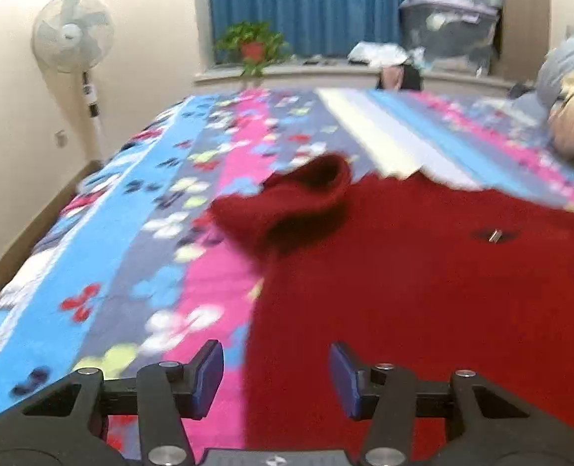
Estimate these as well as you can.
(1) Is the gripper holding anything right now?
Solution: No, it looks empty
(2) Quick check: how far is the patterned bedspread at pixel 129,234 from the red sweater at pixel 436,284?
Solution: ~41.4 cm
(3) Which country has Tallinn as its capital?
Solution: Estonia
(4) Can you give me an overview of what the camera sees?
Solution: A dark red piece of cloth, possibly a garment, is spread over a bed with a colorful cover. Behind the bed are a potted plant on a ledge and a blue curtain, with a white fan on the left. Black gripper parts show along the bottom edge.
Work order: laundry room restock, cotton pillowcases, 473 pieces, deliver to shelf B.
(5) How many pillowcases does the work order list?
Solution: 473 pieces
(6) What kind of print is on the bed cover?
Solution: Flowers and colored stripes
